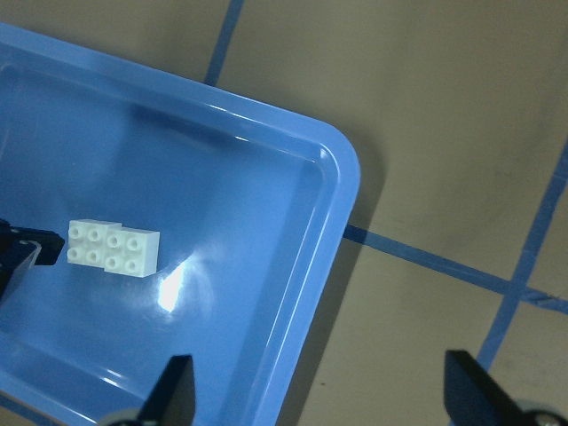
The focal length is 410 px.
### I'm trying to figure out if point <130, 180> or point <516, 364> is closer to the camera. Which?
point <516, 364>

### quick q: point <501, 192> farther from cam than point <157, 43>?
nope

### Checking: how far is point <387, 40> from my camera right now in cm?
27.5 cm

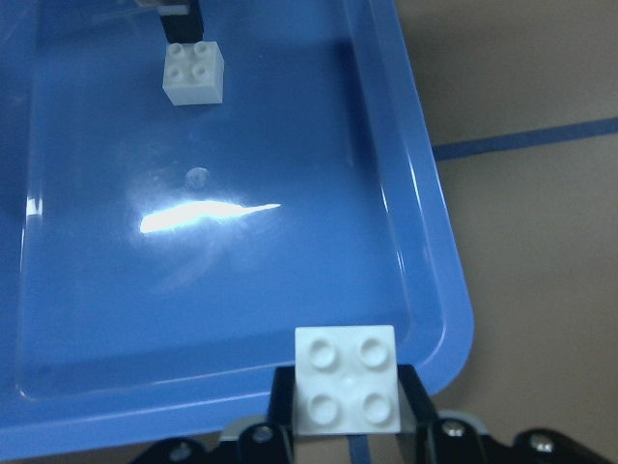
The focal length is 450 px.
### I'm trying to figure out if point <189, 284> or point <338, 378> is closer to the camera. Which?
point <338, 378>

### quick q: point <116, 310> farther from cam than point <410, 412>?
yep

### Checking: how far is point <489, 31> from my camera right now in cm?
28.8 cm

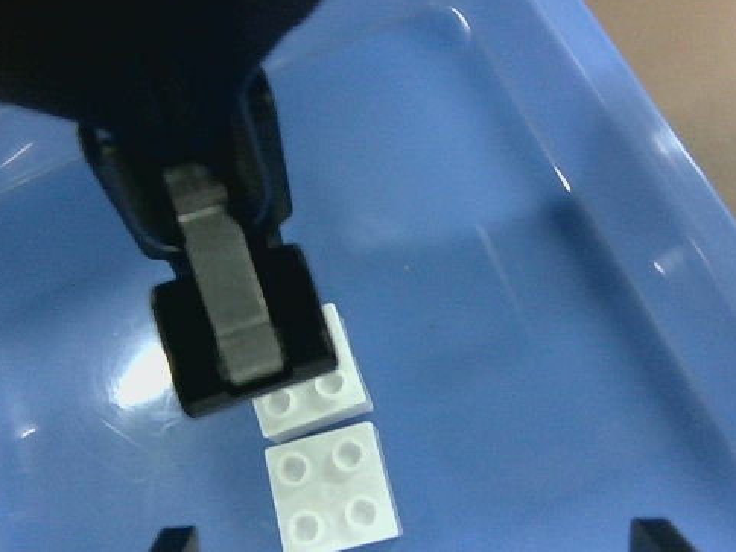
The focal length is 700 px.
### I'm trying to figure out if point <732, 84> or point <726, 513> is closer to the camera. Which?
point <726, 513>

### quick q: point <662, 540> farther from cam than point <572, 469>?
nope

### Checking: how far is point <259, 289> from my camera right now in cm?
11.3 cm

